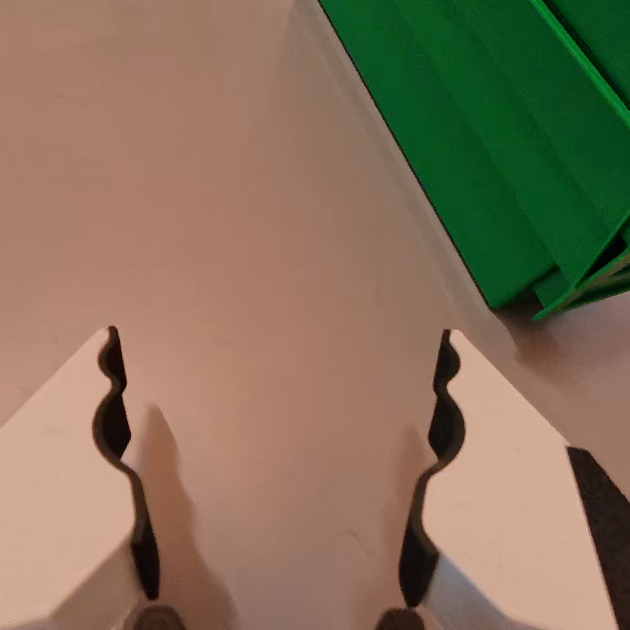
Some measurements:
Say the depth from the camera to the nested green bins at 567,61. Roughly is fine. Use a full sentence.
In camera coordinates, the nested green bins at 567,61 have a depth of 17 centimeters.

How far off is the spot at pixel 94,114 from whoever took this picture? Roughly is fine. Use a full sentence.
The spot at pixel 94,114 appears at a camera distance of 25 centimeters.

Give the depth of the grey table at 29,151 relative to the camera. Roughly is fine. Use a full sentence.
The grey table at 29,151 is at a depth of 23 centimeters.

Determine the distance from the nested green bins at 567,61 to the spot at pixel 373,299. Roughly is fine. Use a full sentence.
distance from the nested green bins at 567,61 to the spot at pixel 373,299 is roughly 11 centimeters

